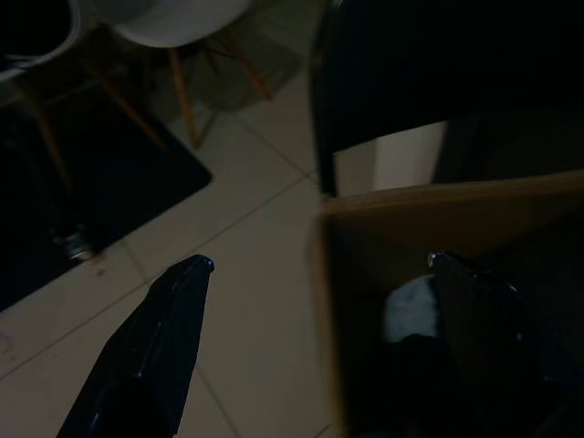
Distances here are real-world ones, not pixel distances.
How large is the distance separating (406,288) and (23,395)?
0.918 meters

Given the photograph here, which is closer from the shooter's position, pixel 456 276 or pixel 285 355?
pixel 456 276

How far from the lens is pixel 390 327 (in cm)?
41.6

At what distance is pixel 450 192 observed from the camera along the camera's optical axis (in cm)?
33.0

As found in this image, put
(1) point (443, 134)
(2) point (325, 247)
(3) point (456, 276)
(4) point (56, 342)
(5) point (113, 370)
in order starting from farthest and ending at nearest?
(4) point (56, 342) → (1) point (443, 134) → (2) point (325, 247) → (3) point (456, 276) → (5) point (113, 370)

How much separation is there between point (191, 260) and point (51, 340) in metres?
1.051

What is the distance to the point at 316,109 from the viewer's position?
39.2 centimetres

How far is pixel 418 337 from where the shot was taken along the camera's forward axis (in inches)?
15.18

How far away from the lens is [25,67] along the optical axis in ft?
3.089

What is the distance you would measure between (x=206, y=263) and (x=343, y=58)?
0.306m

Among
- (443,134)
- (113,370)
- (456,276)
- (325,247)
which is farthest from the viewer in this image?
(443,134)

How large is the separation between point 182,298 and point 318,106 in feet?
1.099

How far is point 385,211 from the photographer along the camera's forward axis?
1.117 feet

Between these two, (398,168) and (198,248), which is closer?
(398,168)

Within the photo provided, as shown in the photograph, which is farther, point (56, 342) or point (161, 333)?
point (56, 342)

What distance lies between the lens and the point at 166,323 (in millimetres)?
76

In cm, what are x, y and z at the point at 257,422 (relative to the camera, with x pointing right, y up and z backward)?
(-7.8, -41.9, -76.9)

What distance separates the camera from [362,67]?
357 mm

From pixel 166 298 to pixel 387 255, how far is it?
0.345m

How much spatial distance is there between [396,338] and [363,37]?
303 mm

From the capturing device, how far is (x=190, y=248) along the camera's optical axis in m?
1.034

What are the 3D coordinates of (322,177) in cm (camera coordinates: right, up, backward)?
(3.0, 4.7, -42.8)

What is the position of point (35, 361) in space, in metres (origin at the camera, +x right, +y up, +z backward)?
(-0.627, -0.344, -0.901)
